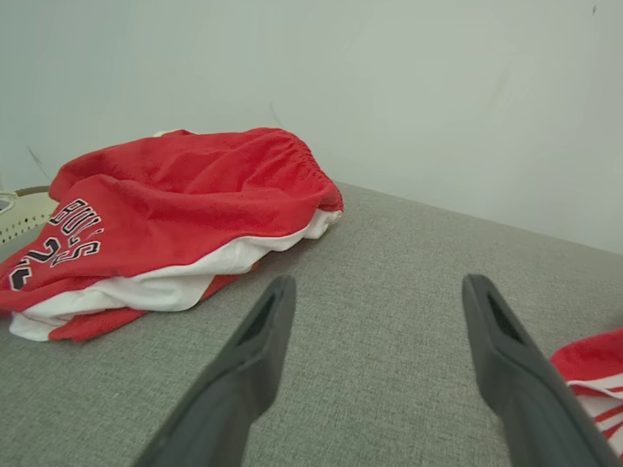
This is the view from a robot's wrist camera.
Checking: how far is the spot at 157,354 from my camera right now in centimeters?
22.7 cm
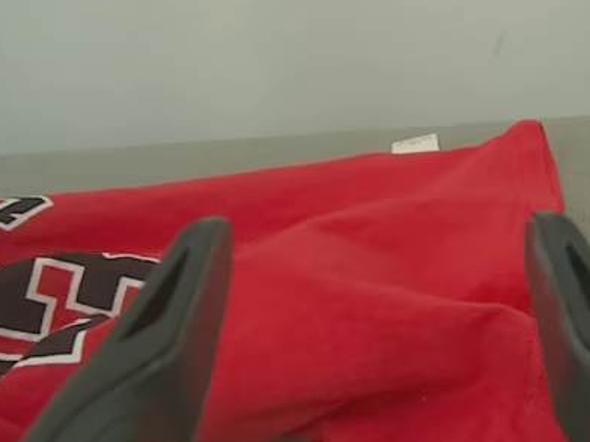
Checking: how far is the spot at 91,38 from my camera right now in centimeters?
64.0 cm
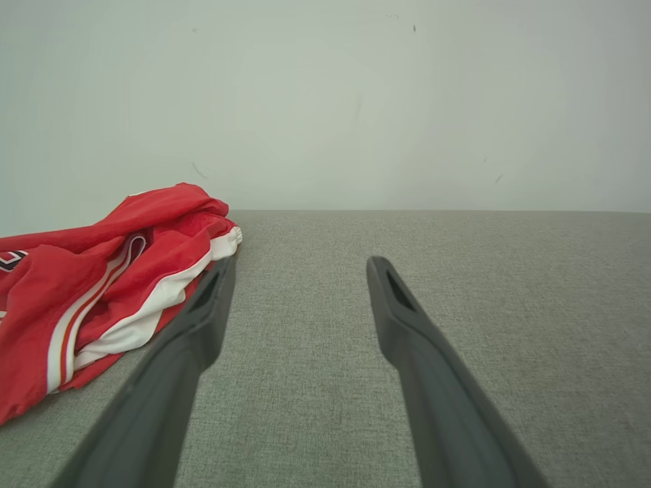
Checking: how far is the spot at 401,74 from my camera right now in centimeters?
52.9 cm
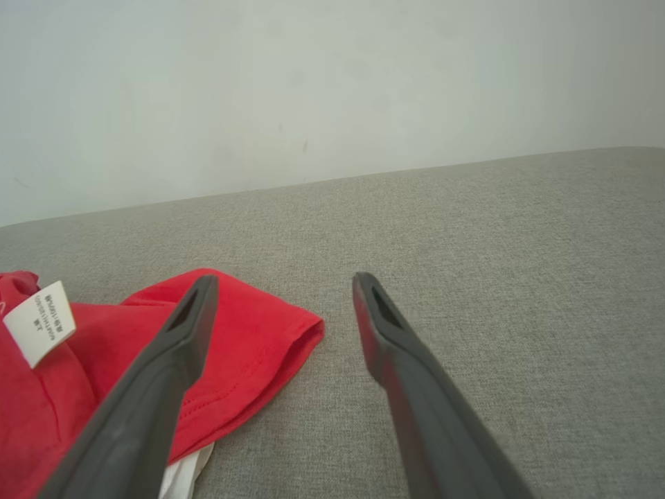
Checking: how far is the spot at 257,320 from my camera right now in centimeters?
19.7 cm
